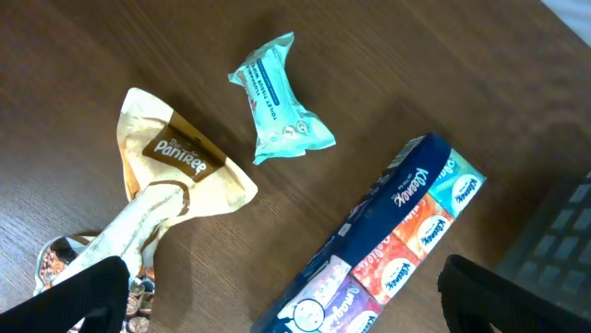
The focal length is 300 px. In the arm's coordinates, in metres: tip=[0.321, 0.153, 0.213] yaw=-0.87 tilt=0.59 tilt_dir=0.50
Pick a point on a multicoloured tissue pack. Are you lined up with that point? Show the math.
Multicoloured tissue pack: at (360, 268)
Going straight down, the gripper lands at: (266, 224)
Error right in the image ≈ 0.082 m
Error up in the image ≈ -0.034 m
Image right, in the arm's axes = (cos(yaw), sin(yaw)) = (cos(-0.87), sin(-0.87)) = (0.645, -0.764)
Image up, in the arm's axes = (-sin(yaw), cos(yaw)) = (0.764, 0.645)
Move = error right * image right + error up * image up = 0.082 * (0.645, -0.764) + (-0.034) * (0.764, 0.645) = (0.027, -0.085) m
New position = tip + move = (0.321, 0.153) + (0.027, -0.085) = (0.348, 0.068) m
Length of the move = sqrt(0.027^2 + (-0.085)^2) = 0.089 m
Lined up (within 0.02 m)? 0.089 >= 0.02, so no
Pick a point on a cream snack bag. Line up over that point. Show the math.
Cream snack bag: at (187, 184)
Going straight down, the gripper lands at: (266, 224)
Error right in the image ≈ -0.074 m
Error up in the image ≈ 0.038 m
Image right, in the arm's axes = (cos(yaw), sin(yaw)) = (cos(-0.87), sin(-0.87)) = (0.645, -0.764)
Image up, in the arm's axes = (-sin(yaw), cos(yaw)) = (0.764, 0.645)
Move = error right * image right + error up * image up = -0.074 * (0.645, -0.764) + 0.038 * (0.764, 0.645) = (-0.019, 0.081) m
New position = tip + move = (0.321, 0.153) + (-0.019, 0.081) = (0.302, 0.234) m
Length of the move = sqrt((-0.019)^2 + 0.081^2) = 0.083 m
Lined up before moving (within 0.02 m)? 0.083 >= 0.02, so no
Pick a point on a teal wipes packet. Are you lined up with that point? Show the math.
Teal wipes packet: at (292, 132)
Going straight down, the gripper lands at: (266, 224)
Error right in the image ≈ 0.020 m
Error up in the image ≈ 0.089 m
Image right, in the arm's axes = (cos(yaw), sin(yaw)) = (cos(-0.87), sin(-0.87)) = (0.645, -0.764)
Image up, in the arm's axes = (-sin(yaw), cos(yaw)) = (0.764, 0.645)
Move = error right * image right + error up * image up = 0.020 * (0.645, -0.764) + 0.089 * (0.764, 0.645) = (0.081, 0.042) m
New position = tip + move = (0.321, 0.153) + (0.081, 0.042) = (0.402, 0.195) m
Length of the move = sqrt(0.081^2 + 0.042^2) = 0.091 m
Lined up (within 0.02 m)? 0.091 >= 0.02, so no
